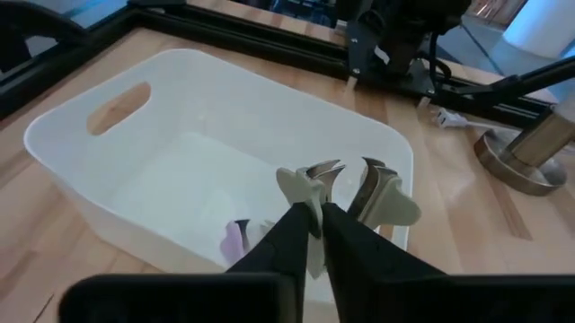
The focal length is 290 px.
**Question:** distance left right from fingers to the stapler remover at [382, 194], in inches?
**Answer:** I'd say 1.1 in to the right.

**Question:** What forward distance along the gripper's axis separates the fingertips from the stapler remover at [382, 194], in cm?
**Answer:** It's 1.5 cm.

